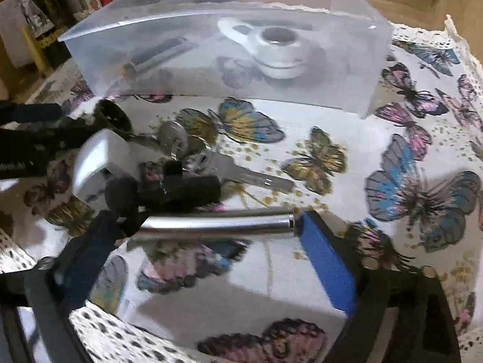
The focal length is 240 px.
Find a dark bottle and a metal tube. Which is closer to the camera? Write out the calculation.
Dark bottle: at (47, 17), depth: about 24.5 cm
Metal tube: at (249, 224), depth: about 10.5 cm
Compare the depths: 10.5 < 24.5
Closer to the camera: metal tube
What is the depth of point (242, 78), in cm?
16.3
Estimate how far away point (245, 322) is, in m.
0.085
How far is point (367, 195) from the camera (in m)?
0.114
